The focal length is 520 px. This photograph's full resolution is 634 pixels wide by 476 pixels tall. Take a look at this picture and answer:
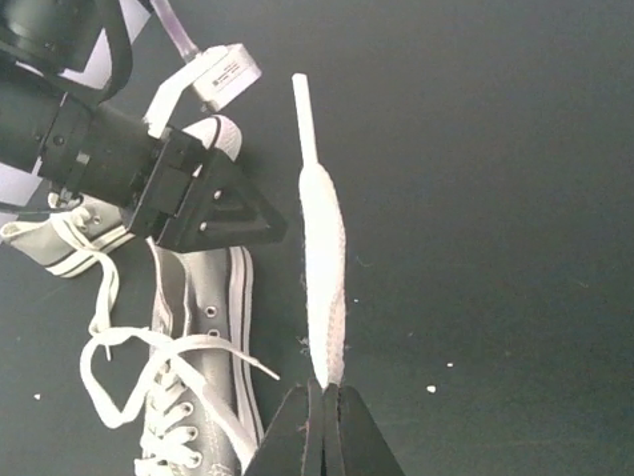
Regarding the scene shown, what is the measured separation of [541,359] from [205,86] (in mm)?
248

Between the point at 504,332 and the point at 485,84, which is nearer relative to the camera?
the point at 504,332

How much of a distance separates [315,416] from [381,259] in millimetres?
283

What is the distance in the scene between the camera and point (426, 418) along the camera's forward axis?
29.3 centimetres

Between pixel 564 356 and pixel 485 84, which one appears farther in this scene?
pixel 485 84

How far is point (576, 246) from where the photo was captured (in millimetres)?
300

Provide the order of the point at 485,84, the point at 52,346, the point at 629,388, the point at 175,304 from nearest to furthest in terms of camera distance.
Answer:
1. the point at 629,388
2. the point at 175,304
3. the point at 485,84
4. the point at 52,346

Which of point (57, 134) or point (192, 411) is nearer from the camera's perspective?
point (57, 134)

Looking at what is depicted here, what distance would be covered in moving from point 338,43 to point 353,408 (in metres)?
0.48

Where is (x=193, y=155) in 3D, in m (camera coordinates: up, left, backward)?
(0.050, 0.075, -0.314)

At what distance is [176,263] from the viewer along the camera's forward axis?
385mm

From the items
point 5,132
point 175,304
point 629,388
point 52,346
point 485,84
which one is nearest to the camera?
point 629,388

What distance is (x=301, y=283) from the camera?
1.261 feet

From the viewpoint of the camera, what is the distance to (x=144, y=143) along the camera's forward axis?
12.25 inches

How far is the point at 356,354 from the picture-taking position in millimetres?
334

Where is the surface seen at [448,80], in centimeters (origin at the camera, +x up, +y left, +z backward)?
(12.5, -10.4, -41.3)

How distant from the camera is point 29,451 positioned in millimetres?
440

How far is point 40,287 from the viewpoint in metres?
0.56

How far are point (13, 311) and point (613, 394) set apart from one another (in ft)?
1.86

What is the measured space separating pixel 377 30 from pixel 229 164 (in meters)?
0.26

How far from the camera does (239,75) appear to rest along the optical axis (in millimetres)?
322

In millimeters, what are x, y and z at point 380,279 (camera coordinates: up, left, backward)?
(-28, -43, -354)

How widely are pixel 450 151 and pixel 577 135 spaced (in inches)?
3.25
